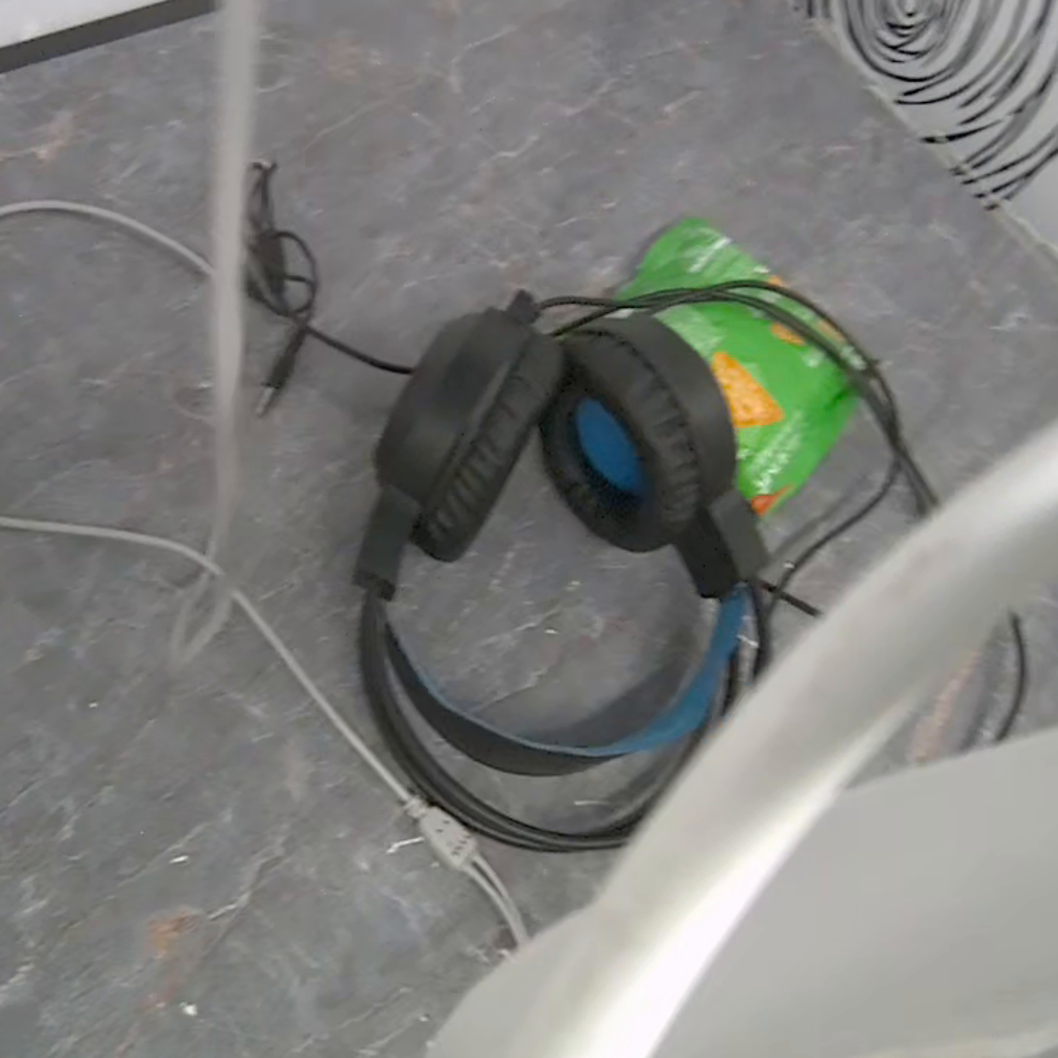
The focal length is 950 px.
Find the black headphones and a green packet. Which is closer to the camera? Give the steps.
Black headphones: at (616, 396), depth ≈ 39.2 cm
Green packet: at (786, 389), depth ≈ 48.1 cm
Depths: 39.2 < 48.1
Closer: black headphones
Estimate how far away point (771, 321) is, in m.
0.49
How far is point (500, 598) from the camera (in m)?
0.45
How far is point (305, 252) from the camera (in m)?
0.49
